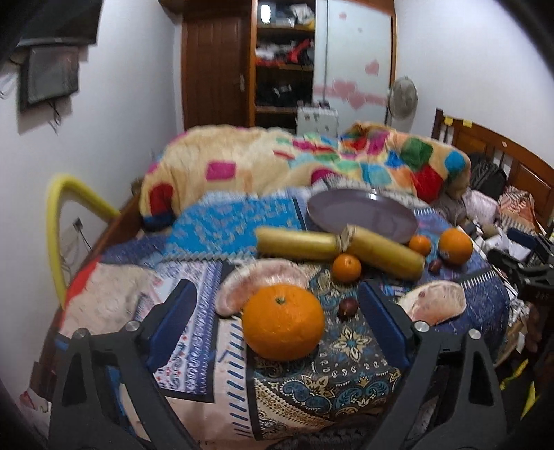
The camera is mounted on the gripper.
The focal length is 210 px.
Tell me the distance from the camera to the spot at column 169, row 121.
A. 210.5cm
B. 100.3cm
A
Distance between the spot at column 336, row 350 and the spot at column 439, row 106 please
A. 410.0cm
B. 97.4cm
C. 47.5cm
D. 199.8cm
D
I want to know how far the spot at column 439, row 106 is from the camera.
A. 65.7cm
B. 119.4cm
B
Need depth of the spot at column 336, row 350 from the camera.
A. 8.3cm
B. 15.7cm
B
